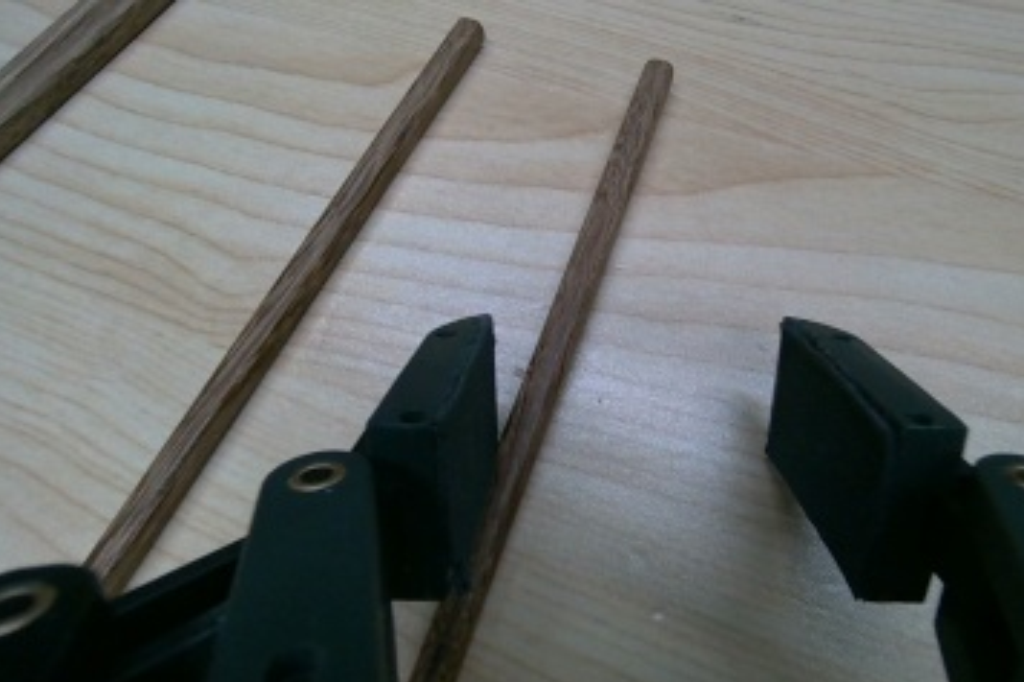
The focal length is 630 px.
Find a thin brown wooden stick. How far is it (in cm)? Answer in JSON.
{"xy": [76, 47], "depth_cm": 14.8}
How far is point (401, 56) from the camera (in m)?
0.155
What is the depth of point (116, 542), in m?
0.097
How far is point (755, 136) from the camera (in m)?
0.143
